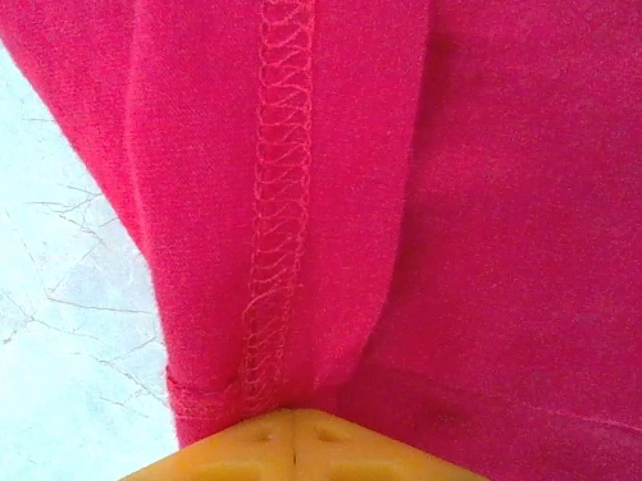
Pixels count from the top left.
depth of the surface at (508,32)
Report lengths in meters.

around 0.068m

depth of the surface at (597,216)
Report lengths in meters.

around 0.075m

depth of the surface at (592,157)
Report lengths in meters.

around 0.072m

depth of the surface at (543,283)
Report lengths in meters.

around 0.081m

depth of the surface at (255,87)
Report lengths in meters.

around 0.069m

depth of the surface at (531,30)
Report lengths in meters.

around 0.067m

